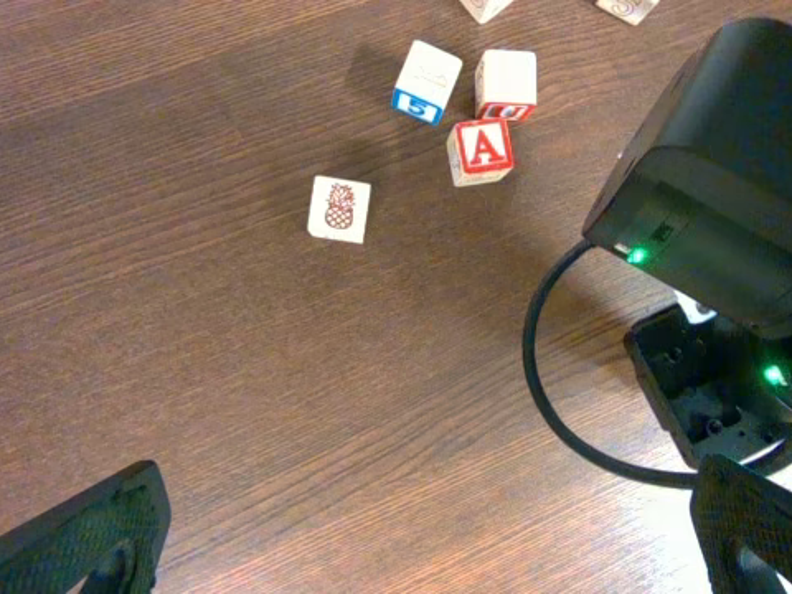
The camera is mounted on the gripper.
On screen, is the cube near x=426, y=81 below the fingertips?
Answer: no
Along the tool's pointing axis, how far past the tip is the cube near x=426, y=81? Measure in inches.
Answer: 9.9 in
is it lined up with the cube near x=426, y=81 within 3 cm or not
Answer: no
